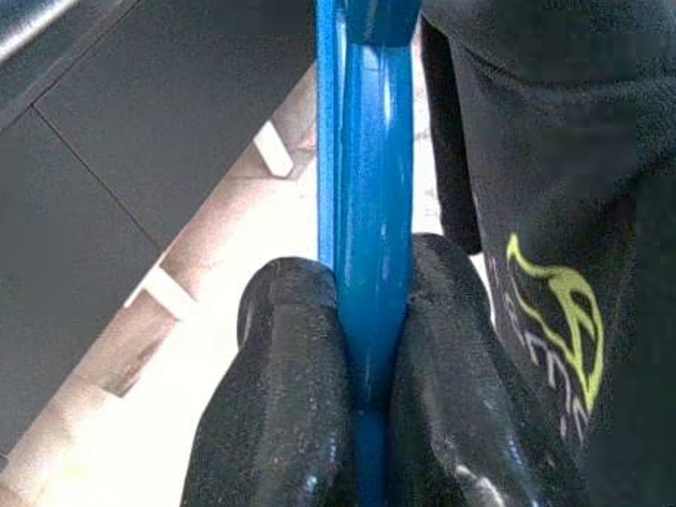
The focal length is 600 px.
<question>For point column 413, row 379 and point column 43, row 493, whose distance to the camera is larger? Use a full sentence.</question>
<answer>Of point column 413, row 379 and point column 43, row 493, the camera is farther from point column 43, row 493.</answer>
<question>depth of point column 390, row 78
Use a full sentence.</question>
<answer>The estimated depth of point column 390, row 78 from the camera is 7.2 centimetres.</answer>
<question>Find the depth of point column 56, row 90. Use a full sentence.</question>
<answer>Judging by eye, point column 56, row 90 is 76.6 centimetres from the camera.</answer>
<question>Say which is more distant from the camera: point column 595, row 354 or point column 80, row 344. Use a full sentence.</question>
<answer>Comparing point column 80, row 344 and point column 595, row 354, the more distant object is point column 80, row 344.</answer>
